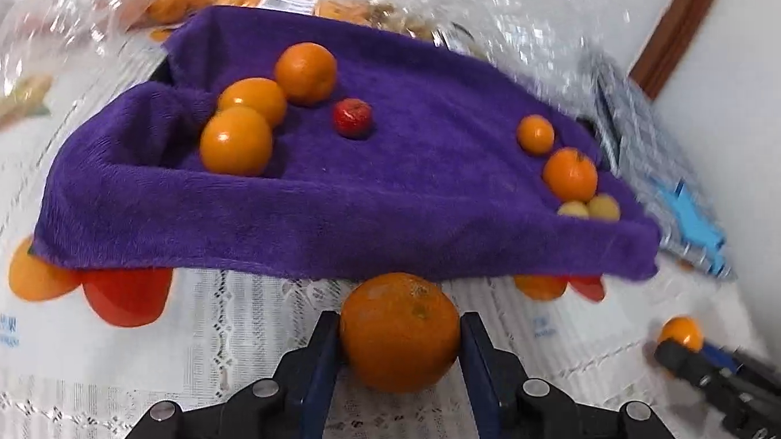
Prompt: Would an on-camera flash light the small red fruit @ (352, 117) less strongly than the large orange @ (400, 332)?
Response: Yes

Prompt: Suppose a leash fixed at the camera lets a toy go as far as the large orange @ (400, 332) at most. Could the toy get to the small red fruit @ (352, 117)?
Response: No

